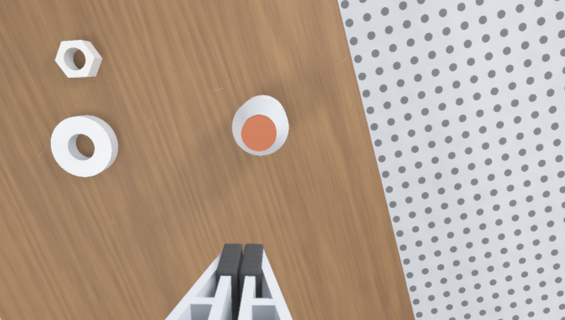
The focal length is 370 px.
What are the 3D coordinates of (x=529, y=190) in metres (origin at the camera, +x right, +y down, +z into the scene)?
(0.801, 0.099, 1.256)

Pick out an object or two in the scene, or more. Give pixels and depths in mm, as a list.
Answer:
- bottle (260, 125): 313 mm
- nut (68, 61): 415 mm

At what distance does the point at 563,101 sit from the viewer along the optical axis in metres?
1.199

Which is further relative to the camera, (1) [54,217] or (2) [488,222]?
(2) [488,222]

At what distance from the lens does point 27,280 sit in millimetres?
481

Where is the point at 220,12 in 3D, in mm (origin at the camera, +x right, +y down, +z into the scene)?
(-70, -164, 420)

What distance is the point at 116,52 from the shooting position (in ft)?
1.394

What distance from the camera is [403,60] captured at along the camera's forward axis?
1159mm

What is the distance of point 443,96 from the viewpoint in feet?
3.887

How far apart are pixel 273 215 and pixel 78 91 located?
27.7 centimetres

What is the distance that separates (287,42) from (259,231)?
23.2 cm

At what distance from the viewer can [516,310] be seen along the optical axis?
1.349m

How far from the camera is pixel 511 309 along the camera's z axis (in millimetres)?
1347

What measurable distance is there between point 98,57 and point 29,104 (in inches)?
4.24

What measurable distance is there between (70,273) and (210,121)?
0.915 feet

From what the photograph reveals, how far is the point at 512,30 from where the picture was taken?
1.151 m
